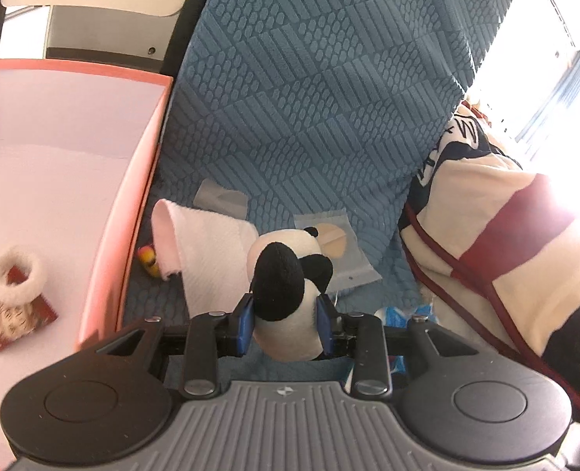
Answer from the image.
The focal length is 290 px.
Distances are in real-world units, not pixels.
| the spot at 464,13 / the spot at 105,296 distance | 0.47 m |
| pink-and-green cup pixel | can't see any pink-and-green cup |
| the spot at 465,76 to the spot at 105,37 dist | 1.80 m |
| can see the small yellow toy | yes |
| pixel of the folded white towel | 209,253 |
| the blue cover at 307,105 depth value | 0.31 m |
